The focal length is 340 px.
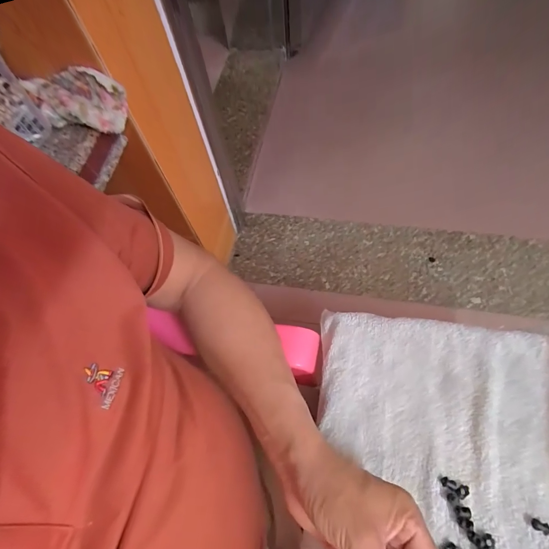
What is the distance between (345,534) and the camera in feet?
0.78

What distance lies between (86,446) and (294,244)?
0.86 meters

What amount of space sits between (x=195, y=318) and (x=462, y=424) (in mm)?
291

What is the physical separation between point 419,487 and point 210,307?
26.3cm

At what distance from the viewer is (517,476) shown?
0.32 m

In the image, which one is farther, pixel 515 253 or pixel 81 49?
pixel 515 253

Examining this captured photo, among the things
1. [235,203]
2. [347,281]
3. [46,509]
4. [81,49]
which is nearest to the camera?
[46,509]

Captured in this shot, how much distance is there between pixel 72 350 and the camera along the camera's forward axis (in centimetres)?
22.0

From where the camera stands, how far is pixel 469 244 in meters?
1.00

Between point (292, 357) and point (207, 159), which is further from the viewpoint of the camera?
point (207, 159)

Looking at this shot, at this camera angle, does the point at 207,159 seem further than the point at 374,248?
No

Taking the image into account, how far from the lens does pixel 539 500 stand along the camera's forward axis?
11.98 inches

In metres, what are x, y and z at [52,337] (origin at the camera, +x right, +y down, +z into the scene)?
(-0.140, 0.039, 0.214)

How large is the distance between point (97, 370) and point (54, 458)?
5.4cm

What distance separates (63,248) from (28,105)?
0.993 feet

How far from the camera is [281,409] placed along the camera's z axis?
30.1 centimetres

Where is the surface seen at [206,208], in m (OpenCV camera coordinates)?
(-0.155, -0.152, 0.781)

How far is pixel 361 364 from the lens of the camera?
1.223 ft

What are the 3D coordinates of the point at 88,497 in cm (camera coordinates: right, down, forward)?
(-12.0, 14.4, 21.9)

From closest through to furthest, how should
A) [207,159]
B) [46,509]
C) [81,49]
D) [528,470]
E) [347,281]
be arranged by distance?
[46,509], [528,470], [81,49], [207,159], [347,281]

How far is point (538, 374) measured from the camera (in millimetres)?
351

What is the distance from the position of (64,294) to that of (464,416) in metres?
0.37

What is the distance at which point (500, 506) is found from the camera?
0.998 ft
